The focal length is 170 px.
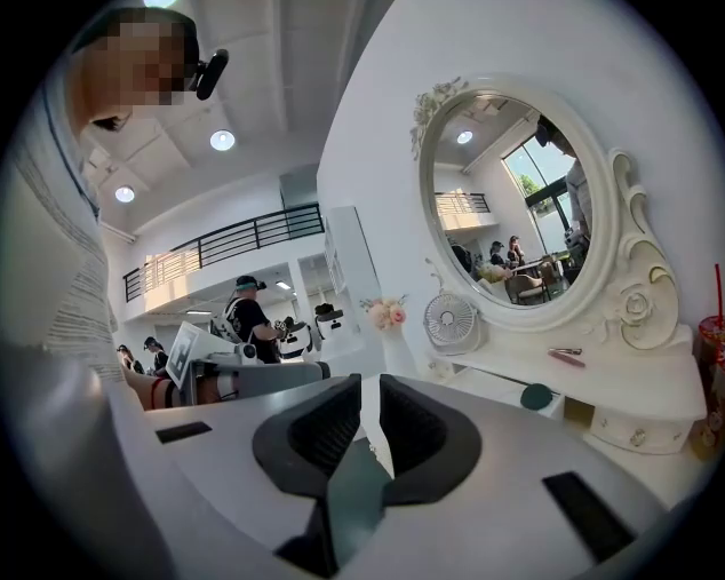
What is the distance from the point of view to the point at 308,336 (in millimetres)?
2593

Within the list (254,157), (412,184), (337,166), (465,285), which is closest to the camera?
(465,285)

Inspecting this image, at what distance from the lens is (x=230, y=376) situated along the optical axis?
117mm

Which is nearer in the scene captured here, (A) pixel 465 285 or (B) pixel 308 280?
(A) pixel 465 285

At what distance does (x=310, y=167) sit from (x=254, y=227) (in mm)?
1858

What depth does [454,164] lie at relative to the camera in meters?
0.43

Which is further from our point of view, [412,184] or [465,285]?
[412,184]

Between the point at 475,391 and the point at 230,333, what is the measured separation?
3.821 ft

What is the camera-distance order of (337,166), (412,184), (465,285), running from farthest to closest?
(337,166) → (412,184) → (465,285)

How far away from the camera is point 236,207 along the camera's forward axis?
3.24m

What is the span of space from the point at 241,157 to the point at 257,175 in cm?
61.0

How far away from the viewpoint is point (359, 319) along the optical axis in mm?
1311

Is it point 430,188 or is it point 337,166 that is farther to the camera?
point 337,166

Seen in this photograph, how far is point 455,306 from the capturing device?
45.9 cm

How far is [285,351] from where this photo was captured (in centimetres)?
238.7

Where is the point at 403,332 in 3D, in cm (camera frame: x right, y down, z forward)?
(12.1, 12.7, 49.9)

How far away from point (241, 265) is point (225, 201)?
165.0 cm

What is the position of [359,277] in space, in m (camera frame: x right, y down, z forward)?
(-0.023, -0.100, 1.358)

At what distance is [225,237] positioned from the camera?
3.18 meters

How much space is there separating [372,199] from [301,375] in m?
1.11

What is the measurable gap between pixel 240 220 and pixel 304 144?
2251 millimetres

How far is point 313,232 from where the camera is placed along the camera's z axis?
3.63 m

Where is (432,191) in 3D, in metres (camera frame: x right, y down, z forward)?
(0.247, -0.349, 0.536)
